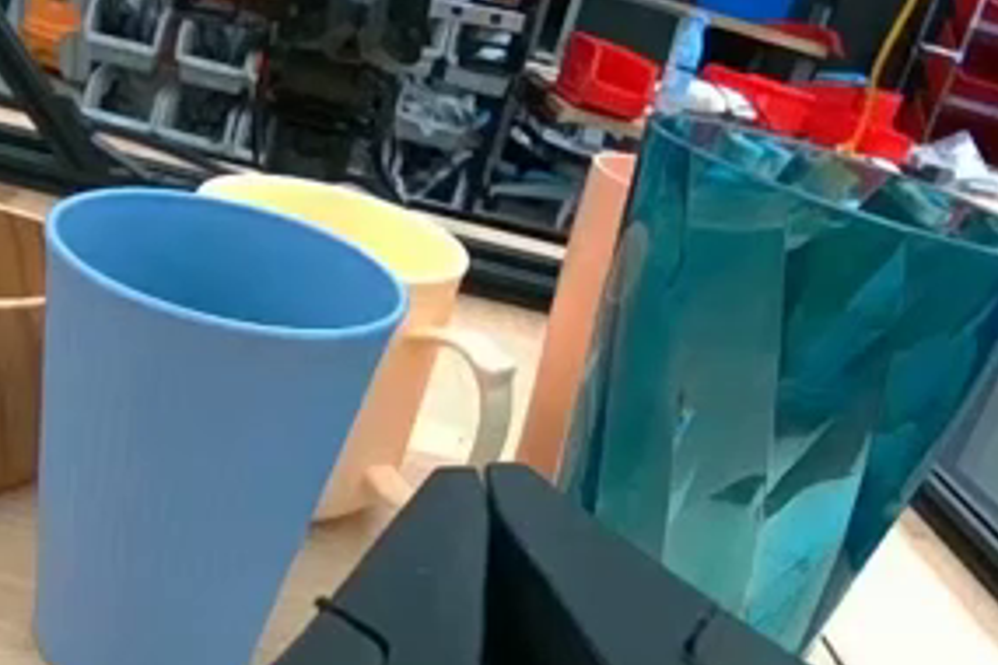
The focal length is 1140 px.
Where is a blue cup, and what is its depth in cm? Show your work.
Location: (145, 474)
Edge pixels: (43, 444), (337, 453)
Size in the image = sqrt((337 - 43)**2 + (453 - 444)**2) = 294 px
True size ~ 6.4 cm
Distance from the camera = focal length * true size / size in the image = 1140 * 6.4 / 294 = 24.8 cm
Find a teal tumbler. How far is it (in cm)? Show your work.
Location: (817, 292)
Edge pixels: (616, 259), (929, 452)
Size in the image = sqrt((929 - 616)**2 + (452 - 259)**2) = 368 px
True size ~ 7.5 cm
Distance from the camera = focal length * true size / size in the image = 1140 * 7.5 / 368 = 23.2 cm
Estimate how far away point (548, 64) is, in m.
2.659
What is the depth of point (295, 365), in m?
0.226
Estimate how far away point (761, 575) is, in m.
0.243
